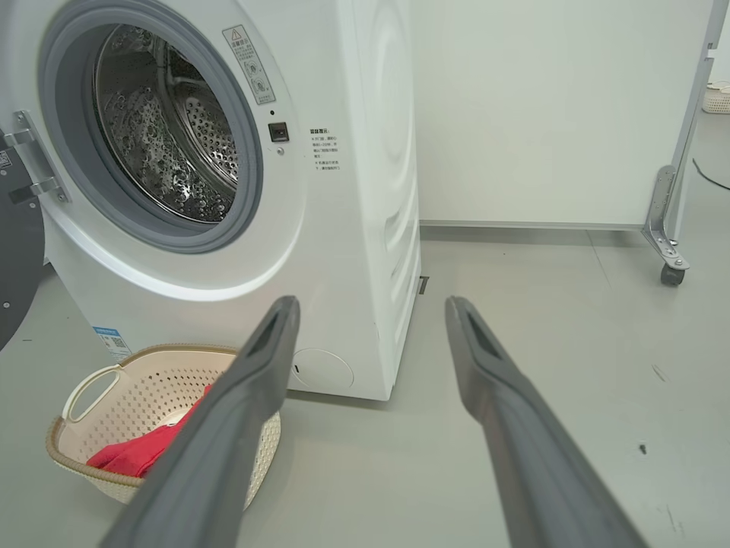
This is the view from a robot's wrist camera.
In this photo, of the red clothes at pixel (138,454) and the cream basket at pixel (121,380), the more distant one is the cream basket.
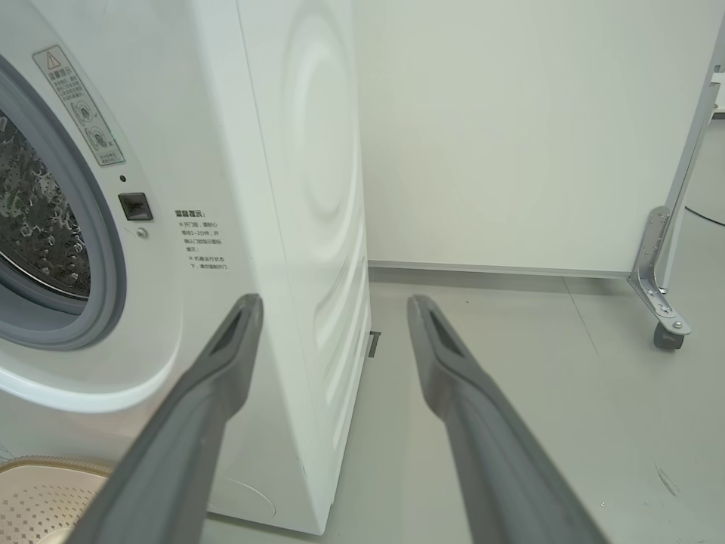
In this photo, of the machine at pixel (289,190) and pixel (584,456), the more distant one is pixel (584,456).
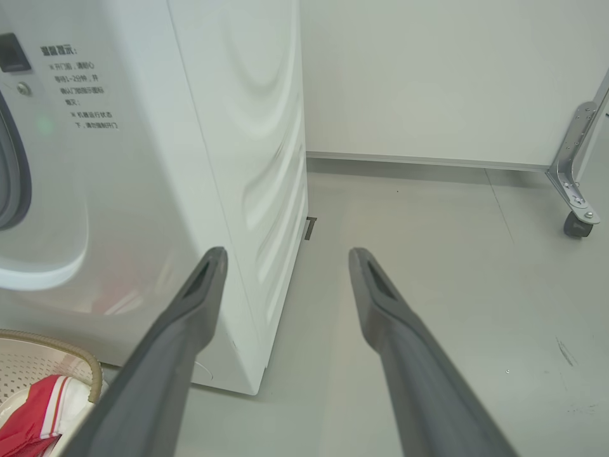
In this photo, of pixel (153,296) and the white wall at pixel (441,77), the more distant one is the white wall at pixel (441,77).
